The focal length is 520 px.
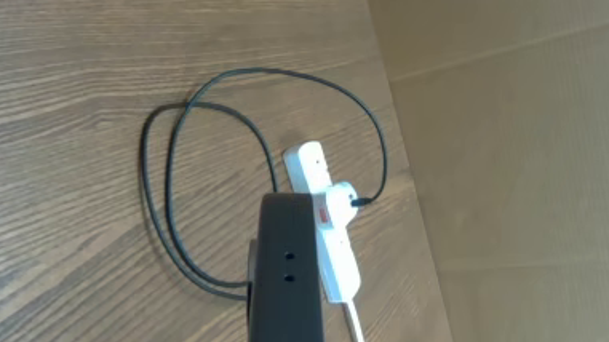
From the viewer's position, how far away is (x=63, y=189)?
1.243 ft

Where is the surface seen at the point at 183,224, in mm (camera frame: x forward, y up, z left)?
(475, -50, 112)

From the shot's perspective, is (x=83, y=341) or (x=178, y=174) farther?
(x=178, y=174)

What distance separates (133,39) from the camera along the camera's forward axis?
465 mm

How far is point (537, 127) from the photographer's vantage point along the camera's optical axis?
0.874 m

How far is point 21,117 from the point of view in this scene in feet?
1.187

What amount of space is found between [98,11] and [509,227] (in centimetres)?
77.2

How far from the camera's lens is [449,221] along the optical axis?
99.2cm

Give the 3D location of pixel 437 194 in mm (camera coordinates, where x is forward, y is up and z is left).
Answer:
(991, -45, -251)

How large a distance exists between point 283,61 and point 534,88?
444mm

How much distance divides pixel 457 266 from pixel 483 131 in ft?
0.876

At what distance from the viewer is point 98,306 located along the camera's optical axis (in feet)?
1.262

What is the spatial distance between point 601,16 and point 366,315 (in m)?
0.566

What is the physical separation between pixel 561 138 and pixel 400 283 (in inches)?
13.97

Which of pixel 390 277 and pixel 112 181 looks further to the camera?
pixel 390 277

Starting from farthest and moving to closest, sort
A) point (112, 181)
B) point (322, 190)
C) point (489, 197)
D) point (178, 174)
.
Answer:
point (489, 197) > point (322, 190) > point (178, 174) > point (112, 181)

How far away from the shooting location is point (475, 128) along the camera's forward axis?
0.924 m

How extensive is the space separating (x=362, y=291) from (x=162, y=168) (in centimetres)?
39.9

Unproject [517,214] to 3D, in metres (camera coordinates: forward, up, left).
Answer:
(0.923, -0.078, -0.375)

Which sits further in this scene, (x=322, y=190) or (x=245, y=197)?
(x=322, y=190)

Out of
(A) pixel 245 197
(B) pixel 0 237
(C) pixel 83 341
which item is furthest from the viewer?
(A) pixel 245 197

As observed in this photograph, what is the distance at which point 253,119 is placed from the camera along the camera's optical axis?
59.7cm

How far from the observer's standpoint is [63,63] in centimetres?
39.9
